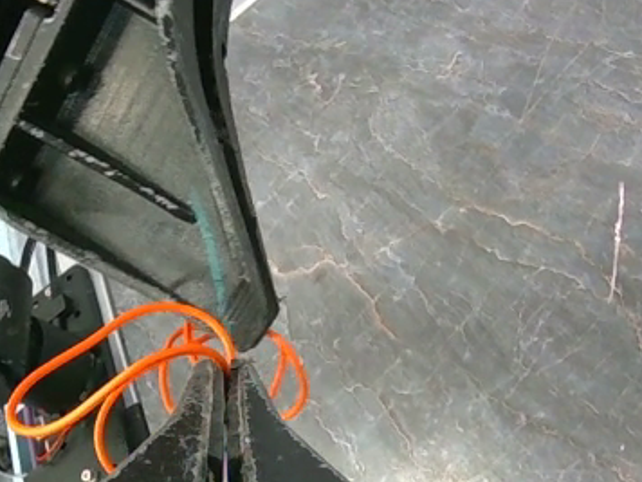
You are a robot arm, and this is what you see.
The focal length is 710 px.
Would the spot at pixel (586, 284) be more than 6 inches from the camera in this shot? Answer yes or no.
Answer: yes
Estimate the distance from the camera to the spot at pixel (424, 443). Give it in inches.
Answer: 15.4
how far the spot at pixel (157, 100) from the spot at pixel (586, 284)
Give it in inches.
Answer: 11.4
which one is more distant the spot at pixel (554, 51) or the spot at pixel (157, 100)
Answer: spot at pixel (554, 51)
how far is it the spot at pixel (554, 51) to the spot at pixel (596, 226)
Give it in inches.
Answer: 5.0
